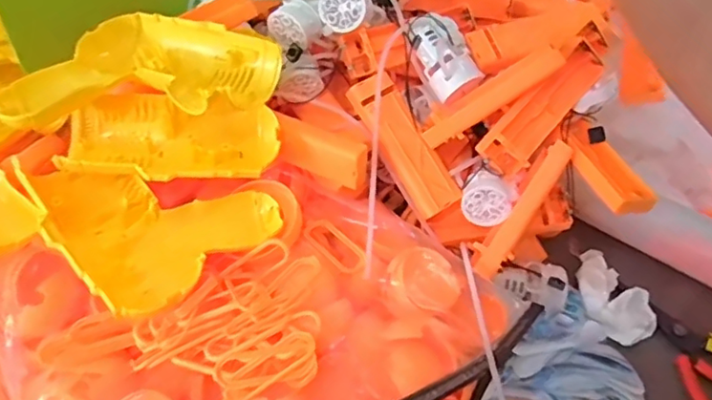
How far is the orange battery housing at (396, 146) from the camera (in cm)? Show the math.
Edges: (362, 80), (442, 211)
True span ≈ 11.1 cm
Span in the image = √((442 - 362)² + (211 - 80)²) = 153 px
Focal length ≈ 580 px
Depth = focal length × true span / span in the image = 580 × 11.1 / 153 = 42.1 cm
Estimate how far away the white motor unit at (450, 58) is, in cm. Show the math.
Edges: (418, 16), (460, 96)
True span ≈ 6.7 cm
Span in the image = √((460 - 418)² + (96 - 16)²) = 90 px
Depth = focal length × true span / span in the image = 580 × 6.7 / 90 = 43.2 cm
